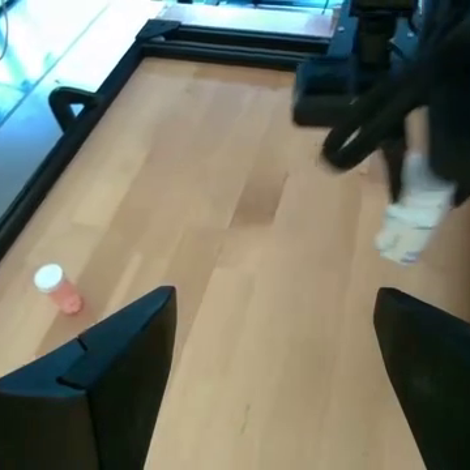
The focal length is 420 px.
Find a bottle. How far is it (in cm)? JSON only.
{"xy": [417, 216], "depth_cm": 29.9}
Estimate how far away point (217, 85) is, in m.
0.647
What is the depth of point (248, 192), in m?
0.516
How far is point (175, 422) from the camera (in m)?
0.367
